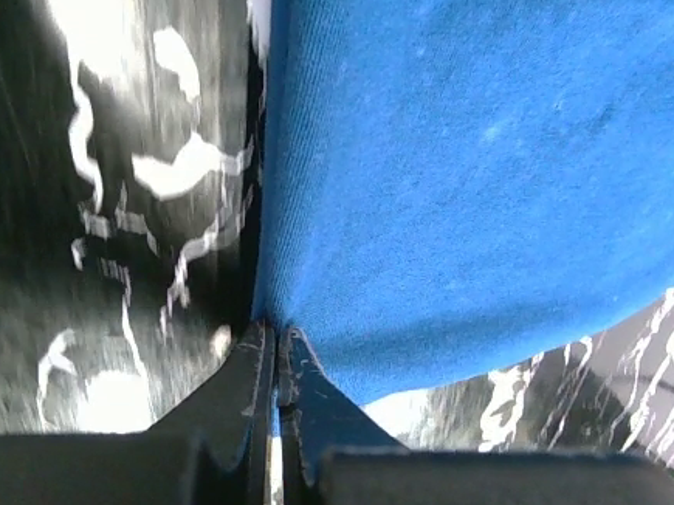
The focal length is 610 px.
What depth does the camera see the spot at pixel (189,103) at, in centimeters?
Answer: 11.2 cm.
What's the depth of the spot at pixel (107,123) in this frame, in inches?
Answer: 4.1 in.
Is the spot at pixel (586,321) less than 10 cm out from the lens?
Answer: No.
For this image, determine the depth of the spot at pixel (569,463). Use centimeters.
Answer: 3.4 cm.
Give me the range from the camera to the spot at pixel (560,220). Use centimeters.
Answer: 19.1 cm.
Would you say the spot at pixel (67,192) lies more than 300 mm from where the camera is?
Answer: No.
